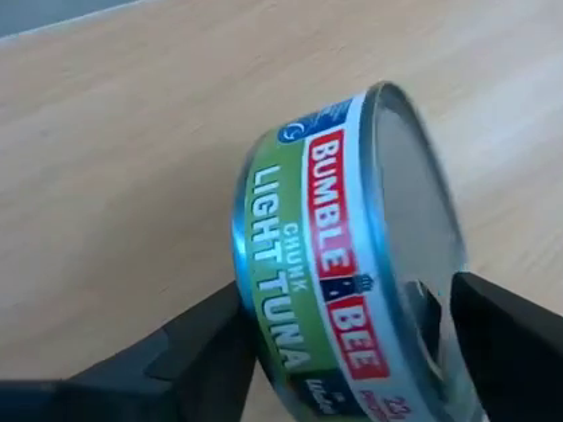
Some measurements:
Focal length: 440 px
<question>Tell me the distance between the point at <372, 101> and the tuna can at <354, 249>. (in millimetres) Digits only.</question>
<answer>33</answer>
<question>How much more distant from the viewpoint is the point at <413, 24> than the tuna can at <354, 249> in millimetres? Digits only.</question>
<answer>112</answer>
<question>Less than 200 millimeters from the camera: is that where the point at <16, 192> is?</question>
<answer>Yes.</answer>
